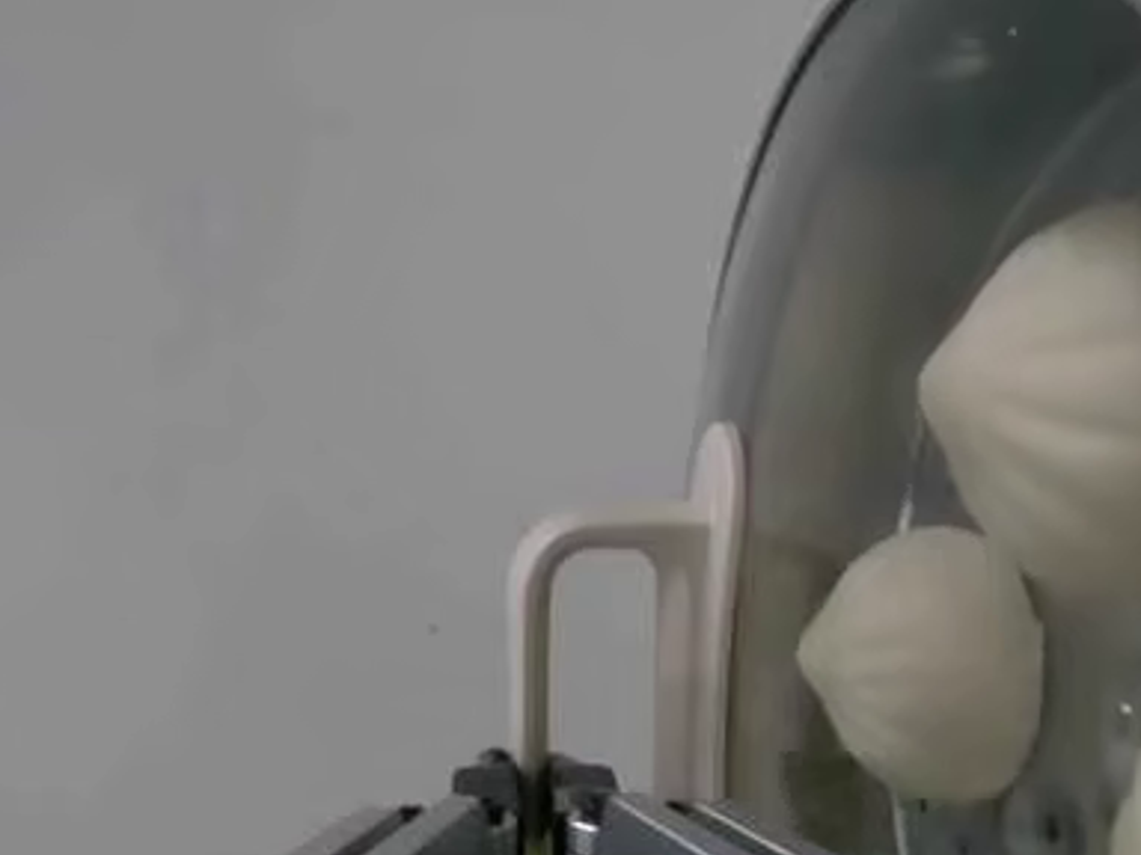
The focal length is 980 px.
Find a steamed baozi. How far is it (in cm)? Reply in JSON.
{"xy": [922, 645], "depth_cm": 24.5}
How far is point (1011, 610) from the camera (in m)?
0.243
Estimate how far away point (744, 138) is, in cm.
49.7
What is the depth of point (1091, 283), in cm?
17.2
